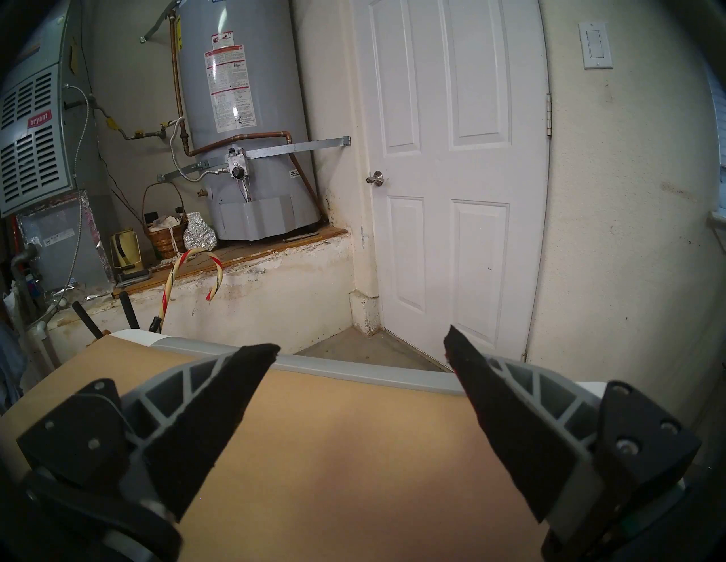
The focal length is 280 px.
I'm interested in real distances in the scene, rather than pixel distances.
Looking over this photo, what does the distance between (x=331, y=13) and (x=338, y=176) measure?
77.8cm

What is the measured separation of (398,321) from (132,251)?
134.6cm

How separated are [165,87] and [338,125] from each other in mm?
1094

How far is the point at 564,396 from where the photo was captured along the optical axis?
0.067 m

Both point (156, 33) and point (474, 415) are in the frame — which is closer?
point (474, 415)

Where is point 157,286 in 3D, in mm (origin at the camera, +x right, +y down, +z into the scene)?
(-805, 51, 1017)

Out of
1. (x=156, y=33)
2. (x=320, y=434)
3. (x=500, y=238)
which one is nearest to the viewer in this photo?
(x=320, y=434)

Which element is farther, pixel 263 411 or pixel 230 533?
pixel 263 411

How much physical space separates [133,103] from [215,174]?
2.639 feet

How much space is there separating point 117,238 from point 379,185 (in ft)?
3.968

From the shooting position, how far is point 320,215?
1633mm

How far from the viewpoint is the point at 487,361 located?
87 millimetres

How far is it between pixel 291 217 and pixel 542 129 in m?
1.140

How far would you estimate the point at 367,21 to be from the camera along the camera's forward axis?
98.8cm

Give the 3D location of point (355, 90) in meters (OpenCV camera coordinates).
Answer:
(-0.017, -0.830, 1.175)

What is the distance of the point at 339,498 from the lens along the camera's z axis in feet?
0.499

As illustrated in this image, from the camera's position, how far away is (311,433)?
0.647ft

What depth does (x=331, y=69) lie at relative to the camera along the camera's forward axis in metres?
1.229

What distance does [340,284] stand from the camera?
5.143 feet

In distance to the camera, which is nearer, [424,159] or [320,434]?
[320,434]

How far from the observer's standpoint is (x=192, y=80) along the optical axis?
3.707ft

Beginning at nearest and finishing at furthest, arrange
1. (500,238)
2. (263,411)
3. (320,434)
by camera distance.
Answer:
(320,434)
(263,411)
(500,238)

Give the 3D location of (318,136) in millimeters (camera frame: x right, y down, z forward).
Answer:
(-226, -762, 1475)
